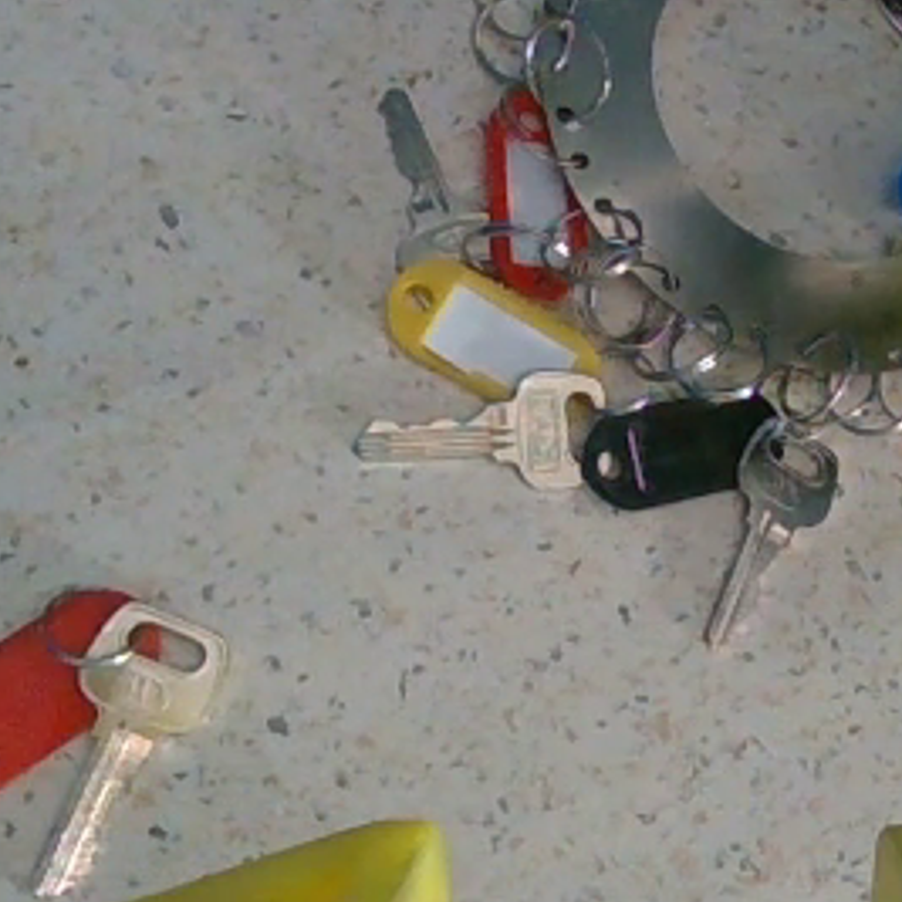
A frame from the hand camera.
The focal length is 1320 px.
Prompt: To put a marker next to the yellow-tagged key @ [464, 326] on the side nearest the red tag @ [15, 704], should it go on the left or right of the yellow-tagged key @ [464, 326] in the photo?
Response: left

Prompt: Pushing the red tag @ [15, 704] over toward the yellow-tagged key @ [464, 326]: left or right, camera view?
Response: right

